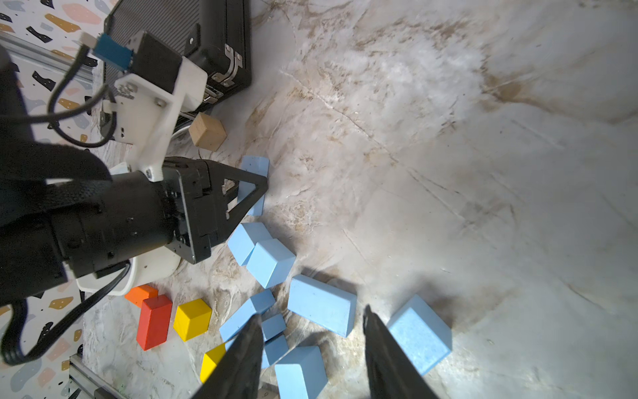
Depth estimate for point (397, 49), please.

approximately 7.3 in

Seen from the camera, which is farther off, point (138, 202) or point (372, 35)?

point (372, 35)

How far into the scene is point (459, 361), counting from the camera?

approximately 6.0 in

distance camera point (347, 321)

approximately 7.0 in

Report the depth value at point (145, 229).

approximately 6.1 in

